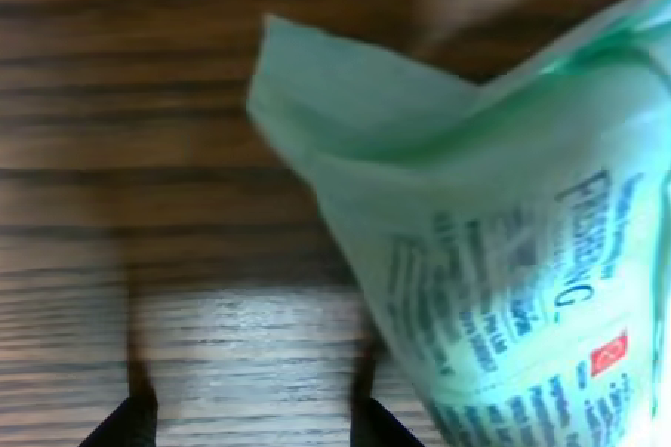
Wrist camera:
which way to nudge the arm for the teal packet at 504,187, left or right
right
